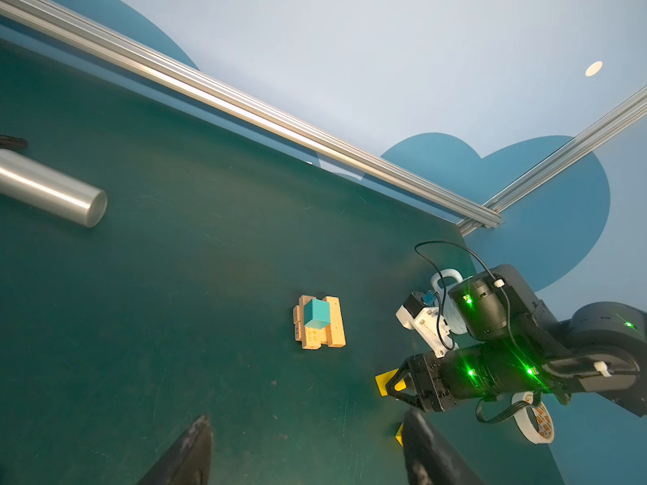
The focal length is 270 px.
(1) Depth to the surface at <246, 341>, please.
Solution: 35.8 centimetres
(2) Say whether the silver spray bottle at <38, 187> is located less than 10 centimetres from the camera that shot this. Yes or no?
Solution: no
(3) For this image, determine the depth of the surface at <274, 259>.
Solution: 45.4 centimetres
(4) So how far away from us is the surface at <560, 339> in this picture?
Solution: 26.7 centimetres
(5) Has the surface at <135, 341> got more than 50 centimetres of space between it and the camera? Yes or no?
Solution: no
